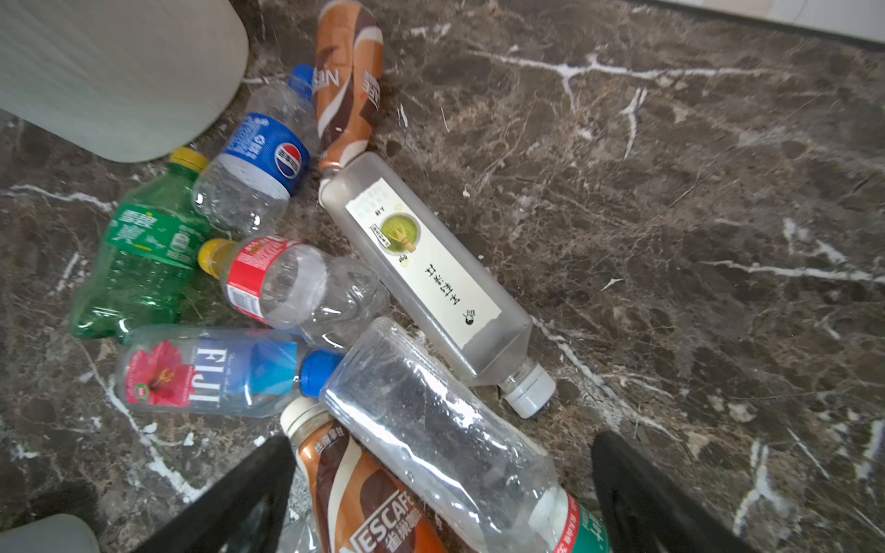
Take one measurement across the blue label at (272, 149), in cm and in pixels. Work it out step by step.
Real size: about 4.0 cm
Edges: (260, 169), (286, 127)
Size in the image = sqrt((286 - 260)^2 + (169 - 127)^2) = 49 px
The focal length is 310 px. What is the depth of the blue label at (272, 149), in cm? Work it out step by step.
Depth = focal length * real size / size in the image = 310 * 4.0 / 49 = 25.3 cm
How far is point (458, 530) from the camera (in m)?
0.163
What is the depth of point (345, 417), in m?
0.176
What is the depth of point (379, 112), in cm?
30.9
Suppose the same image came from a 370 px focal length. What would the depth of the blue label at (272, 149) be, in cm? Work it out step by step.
Depth = focal length * real size / size in the image = 370 * 4.0 / 49 = 30.2 cm
